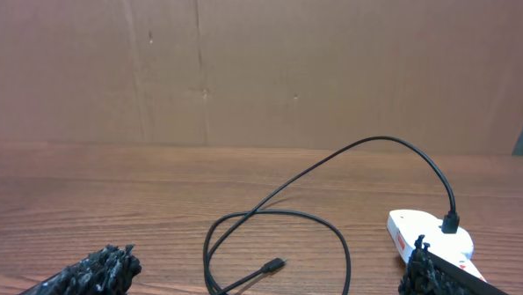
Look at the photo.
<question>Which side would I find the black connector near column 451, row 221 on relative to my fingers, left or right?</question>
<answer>Hmm, right.</answer>
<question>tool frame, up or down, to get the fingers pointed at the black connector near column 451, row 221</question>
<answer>Move the gripper down.</answer>
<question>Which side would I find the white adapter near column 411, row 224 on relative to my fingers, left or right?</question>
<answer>Hmm, right.</answer>
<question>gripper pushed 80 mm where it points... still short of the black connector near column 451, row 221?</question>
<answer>yes</answer>
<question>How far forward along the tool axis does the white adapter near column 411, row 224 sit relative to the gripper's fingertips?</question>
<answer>About 20.1 cm along the axis.</answer>
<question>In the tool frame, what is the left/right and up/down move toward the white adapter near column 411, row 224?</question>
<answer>Move the gripper 16.5 cm to the right and 13.9 cm down.</answer>
